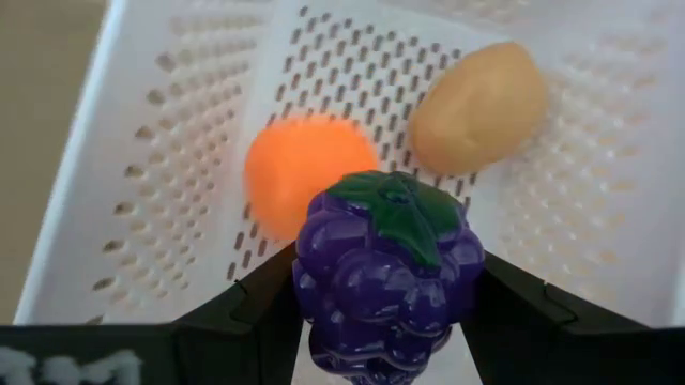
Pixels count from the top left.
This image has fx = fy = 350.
Question: Distance of the surface at x=341, y=308 from the lens? No need to be exact.
Answer: 68 mm

Question: Distance of the surface at x=39, y=169 from the lens? No need to be exact.
Answer: 145 mm

Question: Distance of the surface at x=383, y=241 from the lens? No need to be exact.
Answer: 70 mm

